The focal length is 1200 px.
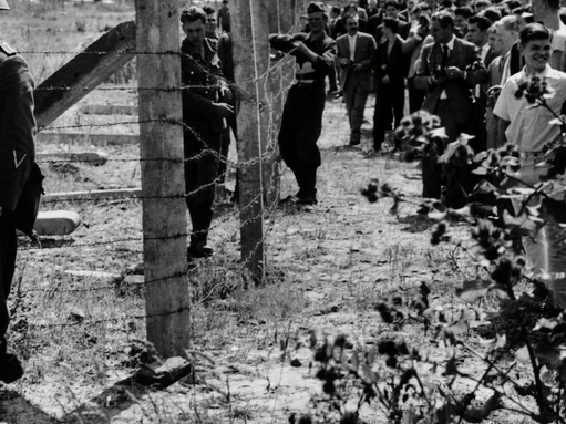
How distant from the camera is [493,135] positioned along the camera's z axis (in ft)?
30.6

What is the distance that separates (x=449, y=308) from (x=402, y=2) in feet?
67.1

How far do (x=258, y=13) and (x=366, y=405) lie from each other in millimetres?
4390

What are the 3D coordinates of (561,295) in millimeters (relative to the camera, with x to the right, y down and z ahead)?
(1078, 322, 4615)

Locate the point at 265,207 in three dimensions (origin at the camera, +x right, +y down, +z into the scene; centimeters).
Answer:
(-14, -4, 968)

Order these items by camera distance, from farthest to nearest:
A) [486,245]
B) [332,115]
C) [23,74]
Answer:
[332,115], [23,74], [486,245]

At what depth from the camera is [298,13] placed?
19.2m

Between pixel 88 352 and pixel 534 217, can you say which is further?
pixel 88 352

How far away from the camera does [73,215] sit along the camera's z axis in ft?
29.8

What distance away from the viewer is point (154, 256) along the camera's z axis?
570cm

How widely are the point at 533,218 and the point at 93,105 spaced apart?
48.6 ft

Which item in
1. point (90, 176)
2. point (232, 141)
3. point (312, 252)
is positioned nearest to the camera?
point (312, 252)

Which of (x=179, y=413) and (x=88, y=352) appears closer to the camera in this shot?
(x=179, y=413)

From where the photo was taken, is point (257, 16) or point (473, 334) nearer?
point (473, 334)

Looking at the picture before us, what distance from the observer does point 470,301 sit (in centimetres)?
316

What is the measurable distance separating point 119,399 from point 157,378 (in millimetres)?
213

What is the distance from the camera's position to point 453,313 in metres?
6.36

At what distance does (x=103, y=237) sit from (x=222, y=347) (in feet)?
11.2

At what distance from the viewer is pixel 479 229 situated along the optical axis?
120 inches

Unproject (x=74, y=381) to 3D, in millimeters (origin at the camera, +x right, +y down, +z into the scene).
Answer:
(-989, 805, 5698)

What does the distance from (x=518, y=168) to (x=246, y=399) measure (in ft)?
7.56

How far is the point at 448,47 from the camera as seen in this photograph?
1123 centimetres

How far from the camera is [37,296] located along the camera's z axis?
718cm
